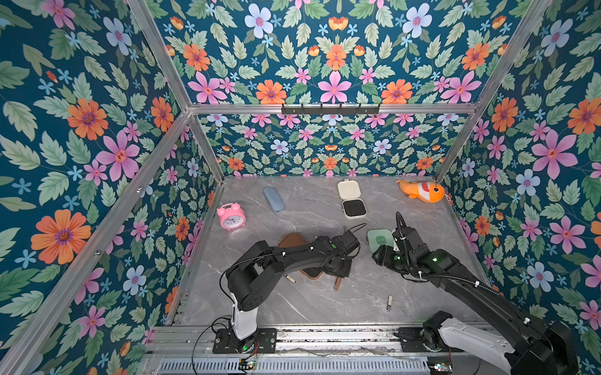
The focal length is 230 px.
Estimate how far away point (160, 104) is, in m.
0.817
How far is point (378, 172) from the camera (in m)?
1.251
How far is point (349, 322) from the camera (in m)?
0.802
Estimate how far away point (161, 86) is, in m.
0.818
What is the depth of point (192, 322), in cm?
79.7
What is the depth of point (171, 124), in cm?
87.0
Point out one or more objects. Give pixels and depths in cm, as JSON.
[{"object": "black hook rail", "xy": [302, 111], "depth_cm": 93.8}, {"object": "pink alarm clock", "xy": [232, 217], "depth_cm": 98.5}, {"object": "cream clipper case", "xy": [354, 207], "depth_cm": 109.8}, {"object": "orange clownfish plush toy", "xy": [427, 192], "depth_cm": 105.5}]
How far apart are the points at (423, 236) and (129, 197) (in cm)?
108.6
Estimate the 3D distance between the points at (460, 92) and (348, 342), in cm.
102.6
